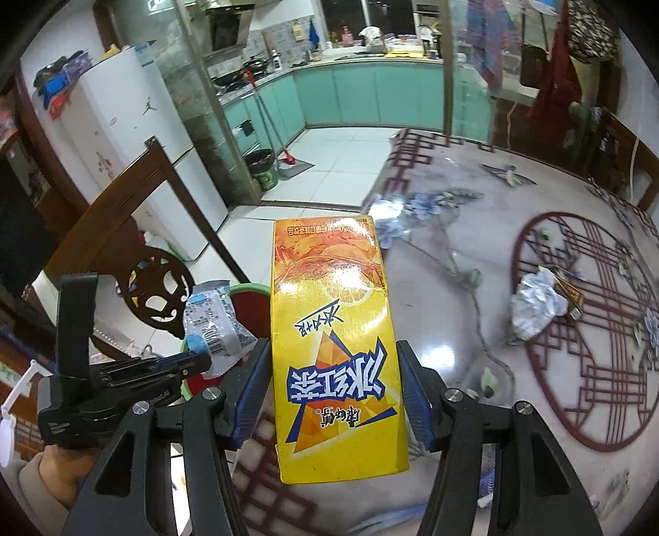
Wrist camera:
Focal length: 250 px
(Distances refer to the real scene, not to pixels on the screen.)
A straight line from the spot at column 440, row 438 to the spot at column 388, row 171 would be 48 centimeters long.
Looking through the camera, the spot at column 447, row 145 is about 49 centimeters away.
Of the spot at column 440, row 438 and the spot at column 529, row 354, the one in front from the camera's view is the spot at column 440, row 438.
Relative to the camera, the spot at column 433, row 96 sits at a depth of 177 centimeters.
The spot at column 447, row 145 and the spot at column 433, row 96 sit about 200 centimeters from each other.
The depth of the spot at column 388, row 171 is 45 centimeters.
